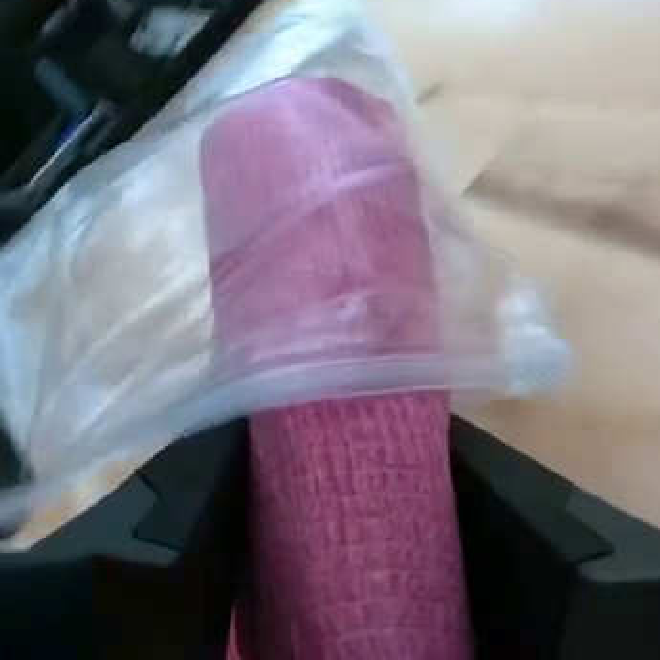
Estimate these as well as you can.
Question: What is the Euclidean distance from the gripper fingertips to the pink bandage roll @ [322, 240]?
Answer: 3.6 cm

